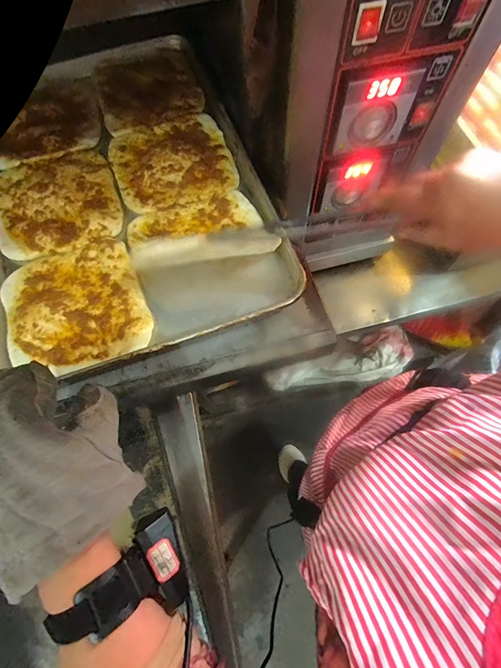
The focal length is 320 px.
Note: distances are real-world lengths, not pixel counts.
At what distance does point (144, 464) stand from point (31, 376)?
32.4 cm

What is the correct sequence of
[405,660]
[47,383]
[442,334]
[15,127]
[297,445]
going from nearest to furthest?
[405,660] → [47,383] → [15,127] → [442,334] → [297,445]

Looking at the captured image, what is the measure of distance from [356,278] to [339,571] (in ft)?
2.000

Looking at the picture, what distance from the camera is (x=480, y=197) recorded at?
25.8 cm

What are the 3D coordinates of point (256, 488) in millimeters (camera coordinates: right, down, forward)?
(22, 604, 1241)

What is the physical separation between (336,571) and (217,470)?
1.116 meters

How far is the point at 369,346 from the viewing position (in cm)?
109.6

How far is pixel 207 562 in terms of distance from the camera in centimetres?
48.8

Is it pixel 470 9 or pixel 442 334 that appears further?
pixel 442 334

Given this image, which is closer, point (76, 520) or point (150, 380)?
point (76, 520)

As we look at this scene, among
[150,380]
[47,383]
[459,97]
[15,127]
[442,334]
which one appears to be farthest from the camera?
[442,334]

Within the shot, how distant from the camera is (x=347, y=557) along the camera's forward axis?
20.2cm

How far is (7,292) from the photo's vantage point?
1.431 feet

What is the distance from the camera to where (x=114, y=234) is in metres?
0.467

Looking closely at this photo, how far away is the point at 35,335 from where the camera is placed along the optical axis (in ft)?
1.342

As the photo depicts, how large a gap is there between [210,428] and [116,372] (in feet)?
3.054

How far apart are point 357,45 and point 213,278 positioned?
30.5cm

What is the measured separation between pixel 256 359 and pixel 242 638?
1.130 metres

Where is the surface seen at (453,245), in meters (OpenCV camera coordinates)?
(0.193, -0.084, 0.300)

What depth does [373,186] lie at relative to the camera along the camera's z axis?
0.495 metres

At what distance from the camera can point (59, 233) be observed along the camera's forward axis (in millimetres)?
464

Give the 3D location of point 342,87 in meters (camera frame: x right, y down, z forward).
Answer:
(0.103, -0.275, 0.355)

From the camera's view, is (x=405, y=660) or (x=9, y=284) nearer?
(x=405, y=660)
